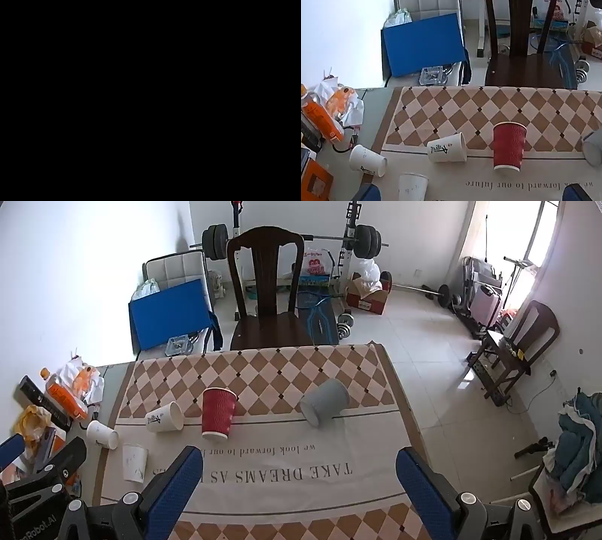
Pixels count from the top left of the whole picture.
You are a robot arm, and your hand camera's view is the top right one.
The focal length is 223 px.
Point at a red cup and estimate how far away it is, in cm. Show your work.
Position in the image: (509, 149)
Edges: (505, 169), (511, 121)
Size in pixels = √((511 - 505)² + (169 - 121)²) = 48 px
Actual size ≈ 11.5 cm
Depth = focal length · actual size / size in pixels = 223 · 11.5 / 48 = 53.4 cm
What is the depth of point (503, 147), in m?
0.51
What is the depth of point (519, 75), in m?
1.24
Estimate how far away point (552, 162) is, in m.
0.55
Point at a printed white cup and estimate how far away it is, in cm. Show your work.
Position in the image: (448, 148)
Edges: (428, 156), (466, 146)
Size in pixels = √((466 - 428)² + (156 - 146)²) = 39 px
Actual size ≈ 9.8 cm
Depth = focal length · actual size / size in pixels = 223 · 9.8 / 39 = 56.0 cm
